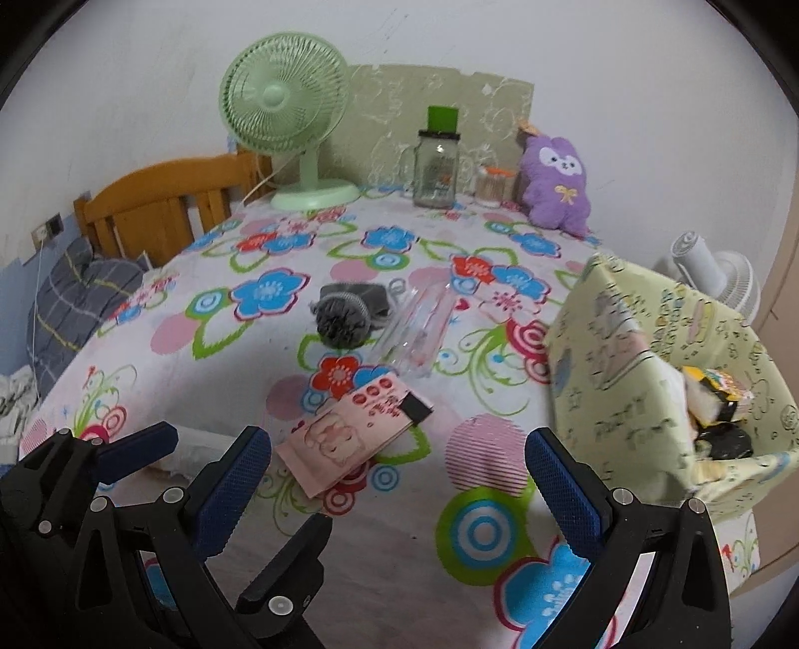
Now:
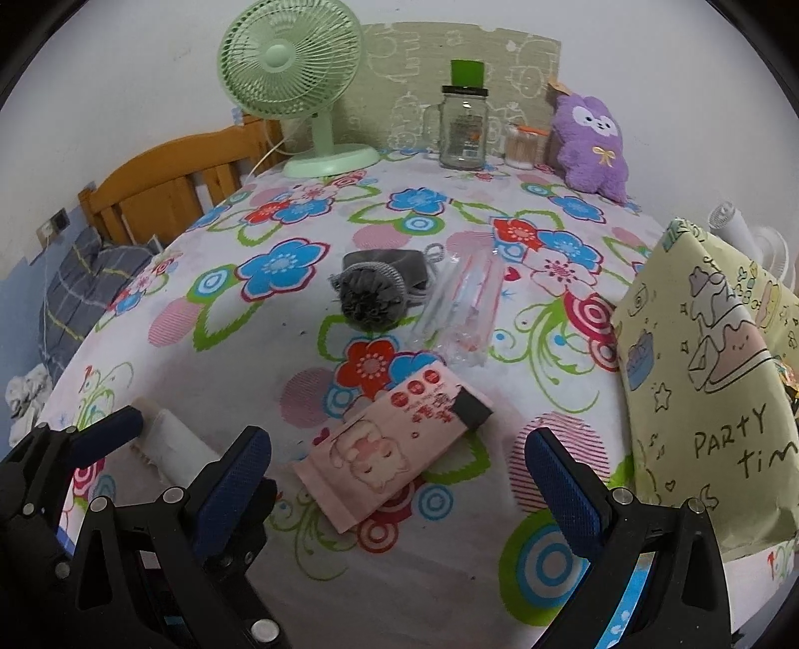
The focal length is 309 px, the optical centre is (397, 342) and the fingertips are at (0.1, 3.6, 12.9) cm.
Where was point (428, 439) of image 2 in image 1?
[380, 428]
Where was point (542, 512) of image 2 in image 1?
[473, 491]
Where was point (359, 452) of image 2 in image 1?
[327, 436]
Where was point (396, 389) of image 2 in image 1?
[357, 392]
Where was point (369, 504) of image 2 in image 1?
[333, 475]
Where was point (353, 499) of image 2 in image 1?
[321, 472]
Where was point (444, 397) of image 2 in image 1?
[394, 399]
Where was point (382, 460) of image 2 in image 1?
[344, 442]
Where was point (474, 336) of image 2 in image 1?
[421, 353]
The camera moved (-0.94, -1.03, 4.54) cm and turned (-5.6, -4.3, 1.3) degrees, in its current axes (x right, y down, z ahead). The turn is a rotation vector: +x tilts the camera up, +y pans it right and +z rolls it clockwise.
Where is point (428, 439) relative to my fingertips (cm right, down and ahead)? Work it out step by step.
Match in image 1: (380, 428)
Lens distortion: small
With the camera's turn undone = (380, 428) rotated by (5.6, 4.3, -1.3) degrees = (405, 396)
Disparity in y = 396 - 439 = -43 px
Pixels from centre = 396 - 342 = 54 px
Depth = (focal length * move down - pixels from centre * move ahead) / disparity = (309 * (-1.03) - 54 * 4.54) / (-43) = (-318.27 - 245.16) / (-43) = -563.43 / (-43) = 13.1 cm
Right of the camera ~ 1.4 cm
Down from the camera ~ 4.3 cm
Offset = (right, down, depth) - fingertips = (1.4, 4.3, 13.1) - (0.1, 3.6, 12.9) = (1.3, 0.7, 0.2) cm
Between the fingers? yes
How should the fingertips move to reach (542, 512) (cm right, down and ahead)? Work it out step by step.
Match in image 1: (473, 491)
Lens distortion: too large to triangulate
Depth by eye ~ 11.2 cm
Right of the camera ~ 6.5 cm
Down from the camera ~ 7.7 cm
Offset = (right, down, depth) - fingertips = (6.5, 7.7, 11.2) - (0.1, 3.6, 12.9) = (6.4, 4.1, -1.7) cm
Between the fingers? no
